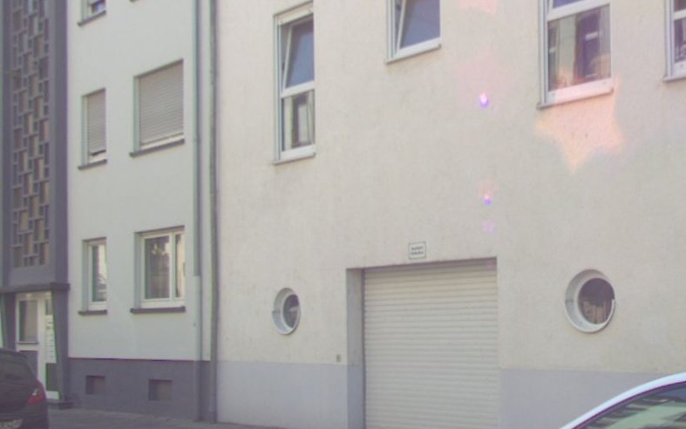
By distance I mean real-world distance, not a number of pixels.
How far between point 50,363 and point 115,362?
2.80 meters

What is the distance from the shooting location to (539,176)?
9763 mm

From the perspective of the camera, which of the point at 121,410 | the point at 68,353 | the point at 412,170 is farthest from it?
the point at 68,353

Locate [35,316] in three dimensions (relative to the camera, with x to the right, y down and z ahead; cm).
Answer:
(-676, 227, 2064)

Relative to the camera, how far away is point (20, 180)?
2039 cm

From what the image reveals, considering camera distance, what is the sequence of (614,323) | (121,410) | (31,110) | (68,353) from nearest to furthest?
(614,323), (121,410), (68,353), (31,110)

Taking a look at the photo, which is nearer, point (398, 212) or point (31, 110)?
point (398, 212)

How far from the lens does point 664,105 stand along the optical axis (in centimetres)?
863

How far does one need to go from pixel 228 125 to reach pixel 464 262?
526cm

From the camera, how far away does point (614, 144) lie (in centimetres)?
905

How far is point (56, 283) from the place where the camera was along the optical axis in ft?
60.3

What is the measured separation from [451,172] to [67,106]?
10.7m

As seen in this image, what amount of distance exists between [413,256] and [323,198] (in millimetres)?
1980

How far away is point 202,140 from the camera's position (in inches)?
593

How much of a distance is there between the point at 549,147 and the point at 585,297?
170 centimetres

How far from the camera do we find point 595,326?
917 cm

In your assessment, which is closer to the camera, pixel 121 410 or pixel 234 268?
pixel 234 268

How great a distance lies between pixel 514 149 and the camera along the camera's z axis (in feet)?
33.0

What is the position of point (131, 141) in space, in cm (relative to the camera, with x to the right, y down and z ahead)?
(-378, -126, 1692)

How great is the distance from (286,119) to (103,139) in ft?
18.3

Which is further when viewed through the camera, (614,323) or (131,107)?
(131,107)

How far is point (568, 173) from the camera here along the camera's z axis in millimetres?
9470

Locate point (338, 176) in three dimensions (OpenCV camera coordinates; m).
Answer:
(-0.02, -0.50, 12.40)
